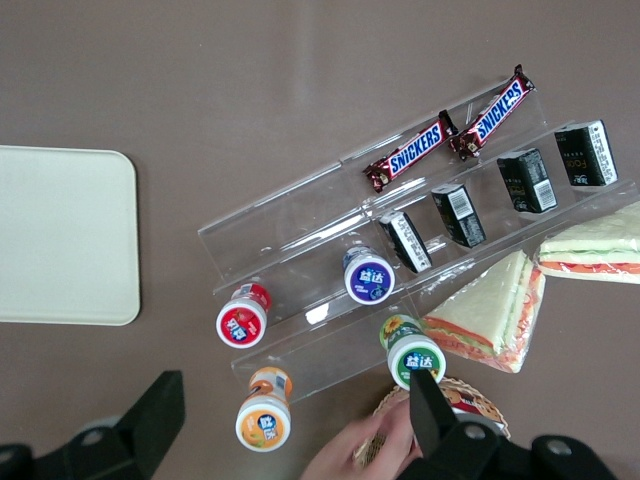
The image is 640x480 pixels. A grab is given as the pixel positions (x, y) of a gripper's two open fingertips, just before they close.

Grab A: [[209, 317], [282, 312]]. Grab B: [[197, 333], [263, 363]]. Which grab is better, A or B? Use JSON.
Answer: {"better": "A", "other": "misses"}

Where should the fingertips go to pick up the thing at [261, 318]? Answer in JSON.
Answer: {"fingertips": [[216, 301], [274, 329]]}

